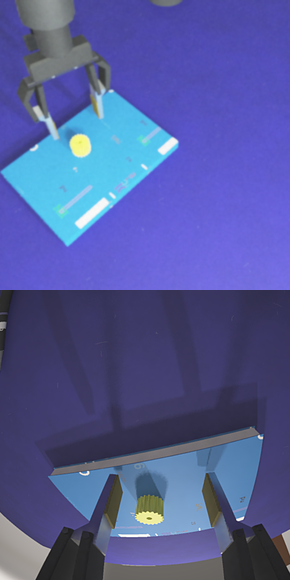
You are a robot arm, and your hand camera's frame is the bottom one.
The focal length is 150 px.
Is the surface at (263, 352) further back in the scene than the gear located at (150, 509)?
no
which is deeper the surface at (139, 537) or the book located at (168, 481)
the surface at (139, 537)
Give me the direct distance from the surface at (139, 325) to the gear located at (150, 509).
157 mm
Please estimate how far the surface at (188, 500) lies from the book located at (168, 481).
39 mm
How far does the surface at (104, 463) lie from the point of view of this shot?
145 mm
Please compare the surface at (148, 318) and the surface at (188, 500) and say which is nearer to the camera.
the surface at (148, 318)
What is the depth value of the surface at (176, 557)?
330 mm
